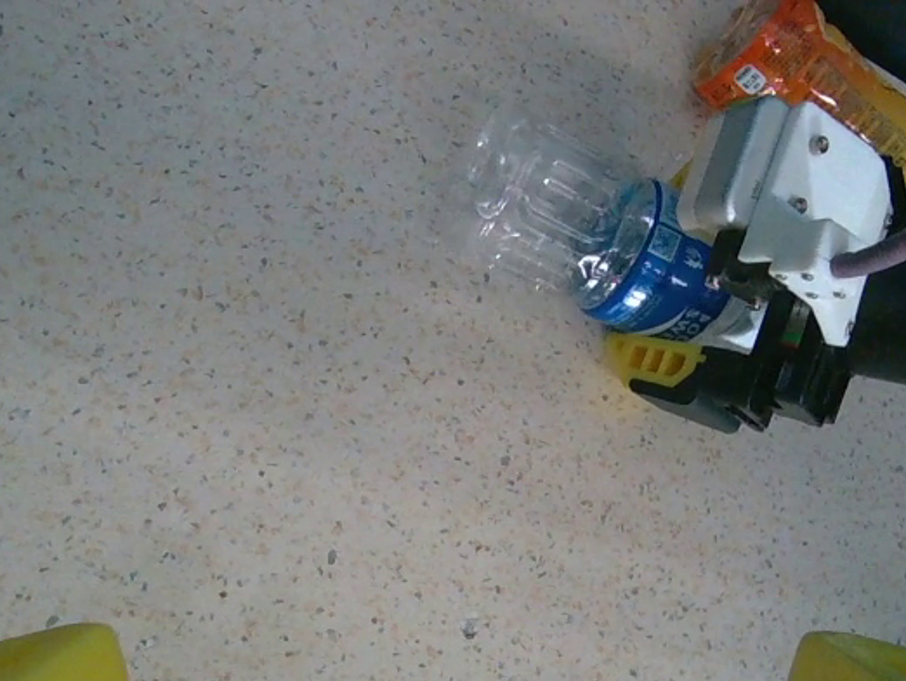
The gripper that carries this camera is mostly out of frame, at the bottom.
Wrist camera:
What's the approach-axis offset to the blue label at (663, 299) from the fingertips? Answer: 20.4 centimeters
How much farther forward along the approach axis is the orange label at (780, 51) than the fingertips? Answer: 32.0 centimeters
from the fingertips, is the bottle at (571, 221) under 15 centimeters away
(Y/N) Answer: N
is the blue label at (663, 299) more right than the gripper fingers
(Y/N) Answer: Y
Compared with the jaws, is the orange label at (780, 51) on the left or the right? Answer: Right
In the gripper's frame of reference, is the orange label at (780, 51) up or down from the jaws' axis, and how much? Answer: 8.3 centimeters up
